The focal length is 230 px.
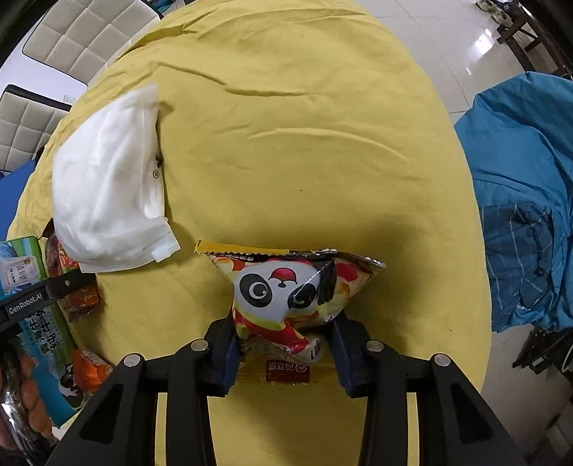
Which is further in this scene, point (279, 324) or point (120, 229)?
point (120, 229)

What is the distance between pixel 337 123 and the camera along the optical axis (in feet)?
0.315

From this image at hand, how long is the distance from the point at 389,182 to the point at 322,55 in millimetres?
75

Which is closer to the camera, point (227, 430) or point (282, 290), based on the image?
point (282, 290)

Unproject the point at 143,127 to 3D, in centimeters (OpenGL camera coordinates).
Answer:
(-7.6, 5.7, -9.7)

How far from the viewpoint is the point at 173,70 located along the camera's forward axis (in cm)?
11.0

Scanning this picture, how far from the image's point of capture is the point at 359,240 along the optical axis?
0.327 ft

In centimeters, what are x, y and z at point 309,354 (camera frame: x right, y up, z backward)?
(0.9, -4.6, -8.0)

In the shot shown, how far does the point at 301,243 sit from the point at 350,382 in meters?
0.063

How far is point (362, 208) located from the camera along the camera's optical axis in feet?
0.321

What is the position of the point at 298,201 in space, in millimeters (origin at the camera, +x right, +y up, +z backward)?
(5, 14, -103)

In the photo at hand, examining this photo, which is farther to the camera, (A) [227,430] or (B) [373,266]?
(A) [227,430]

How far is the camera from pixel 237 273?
80mm

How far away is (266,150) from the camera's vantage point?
10.3cm

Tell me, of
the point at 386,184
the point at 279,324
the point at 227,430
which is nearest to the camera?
the point at 279,324

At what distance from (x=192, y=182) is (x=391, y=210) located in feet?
0.328

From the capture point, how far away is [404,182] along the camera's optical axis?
9.4 centimetres

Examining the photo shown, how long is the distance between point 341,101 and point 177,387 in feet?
0.424

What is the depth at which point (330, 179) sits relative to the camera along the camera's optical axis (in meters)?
0.099

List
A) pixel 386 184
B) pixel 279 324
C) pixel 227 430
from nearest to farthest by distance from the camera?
pixel 279 324 → pixel 386 184 → pixel 227 430

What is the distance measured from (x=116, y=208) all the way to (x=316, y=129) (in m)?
0.105

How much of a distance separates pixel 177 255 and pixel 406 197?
12.4cm

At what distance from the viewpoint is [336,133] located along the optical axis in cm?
9.6
